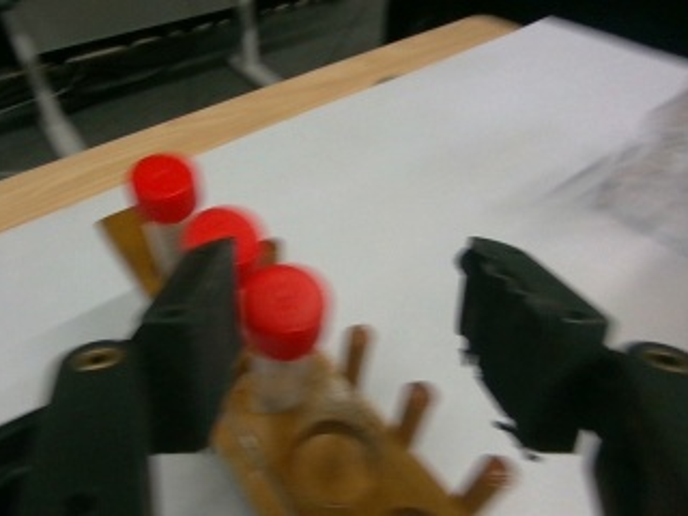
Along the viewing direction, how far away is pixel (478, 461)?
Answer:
~21.6 centimetres
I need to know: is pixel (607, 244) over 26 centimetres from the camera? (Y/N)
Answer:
Y
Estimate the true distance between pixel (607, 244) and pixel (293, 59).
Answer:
~184.5 centimetres
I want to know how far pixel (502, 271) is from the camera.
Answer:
~8.9 centimetres
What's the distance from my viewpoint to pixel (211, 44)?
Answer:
~201.3 centimetres
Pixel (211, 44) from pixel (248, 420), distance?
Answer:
~219.6 centimetres
